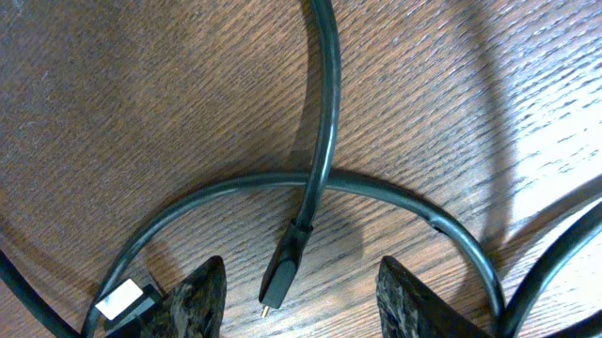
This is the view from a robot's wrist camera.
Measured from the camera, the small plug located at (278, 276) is 9.8 cm away.
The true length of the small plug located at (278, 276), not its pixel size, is 2.8 cm.
